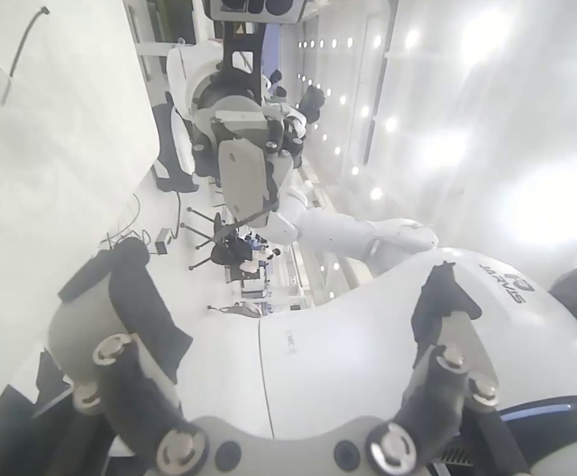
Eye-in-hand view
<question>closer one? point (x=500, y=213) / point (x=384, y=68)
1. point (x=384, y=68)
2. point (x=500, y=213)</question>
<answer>2</answer>
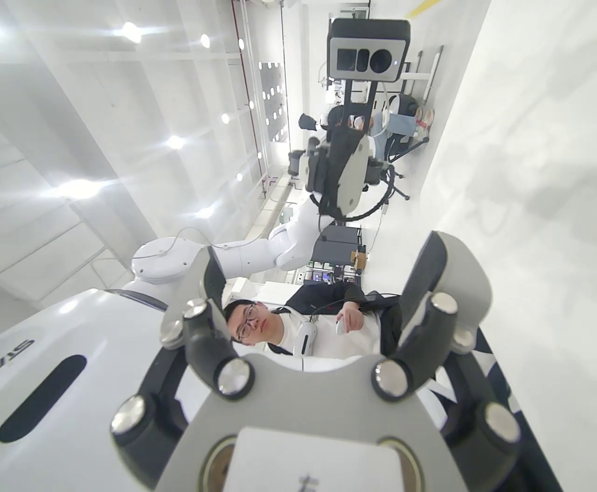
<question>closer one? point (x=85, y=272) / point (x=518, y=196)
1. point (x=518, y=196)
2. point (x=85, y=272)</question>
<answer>1</answer>
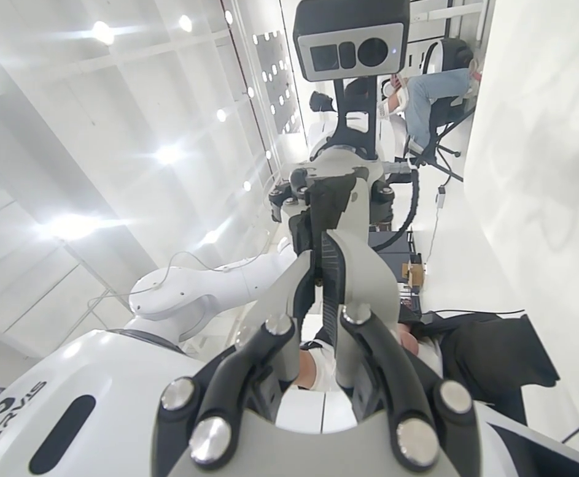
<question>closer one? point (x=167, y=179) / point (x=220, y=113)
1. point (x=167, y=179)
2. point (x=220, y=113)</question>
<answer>1</answer>
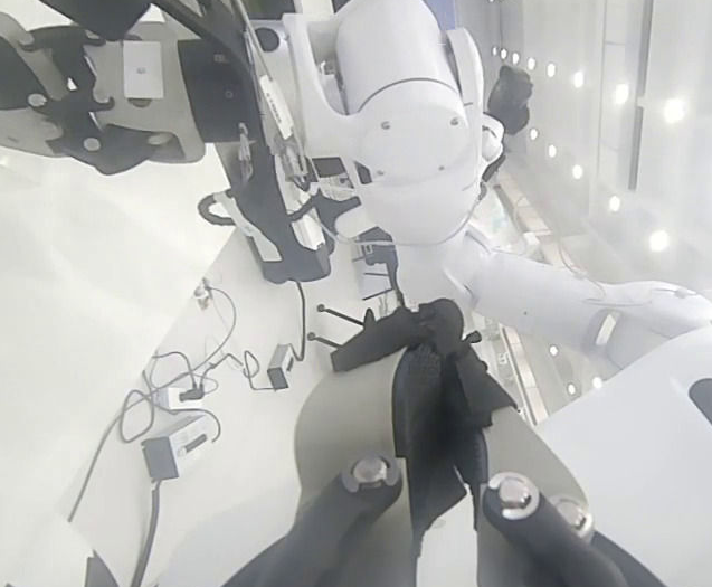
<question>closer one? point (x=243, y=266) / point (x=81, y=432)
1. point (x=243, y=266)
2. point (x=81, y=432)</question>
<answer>2</answer>
